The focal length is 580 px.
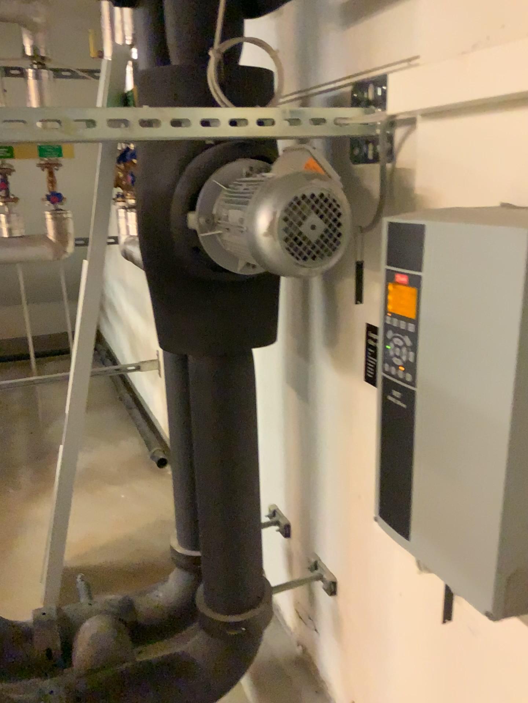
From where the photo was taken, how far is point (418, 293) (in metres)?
0.64

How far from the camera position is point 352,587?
1.44 m

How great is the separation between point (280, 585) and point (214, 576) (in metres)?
0.25

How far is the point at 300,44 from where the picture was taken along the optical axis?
1311 mm

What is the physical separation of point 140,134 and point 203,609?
3.70ft

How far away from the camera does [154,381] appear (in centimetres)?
348

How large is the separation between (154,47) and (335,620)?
1445 mm

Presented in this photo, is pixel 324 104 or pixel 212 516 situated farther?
pixel 212 516

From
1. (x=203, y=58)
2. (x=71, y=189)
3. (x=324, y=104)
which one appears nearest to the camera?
(x=203, y=58)

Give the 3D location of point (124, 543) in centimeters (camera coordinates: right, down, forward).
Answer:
(-61, 88, 256)

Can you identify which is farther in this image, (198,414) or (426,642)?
(198,414)

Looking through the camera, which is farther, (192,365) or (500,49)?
(192,365)

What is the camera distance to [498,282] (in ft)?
1.81

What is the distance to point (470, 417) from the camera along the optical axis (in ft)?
1.98

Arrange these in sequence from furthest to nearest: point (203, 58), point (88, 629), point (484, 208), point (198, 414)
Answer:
point (88, 629)
point (198, 414)
point (203, 58)
point (484, 208)

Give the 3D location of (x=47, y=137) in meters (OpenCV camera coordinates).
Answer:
(-0.34, -0.33, 0.92)

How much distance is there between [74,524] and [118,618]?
117cm

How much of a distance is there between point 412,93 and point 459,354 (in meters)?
0.41

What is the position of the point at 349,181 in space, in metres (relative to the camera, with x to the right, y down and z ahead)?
(0.18, -0.33, 1.19)

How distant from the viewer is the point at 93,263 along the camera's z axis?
6.70 ft

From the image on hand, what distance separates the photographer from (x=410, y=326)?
0.67m

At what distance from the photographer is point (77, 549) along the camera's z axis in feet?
8.22

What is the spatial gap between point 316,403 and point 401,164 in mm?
673
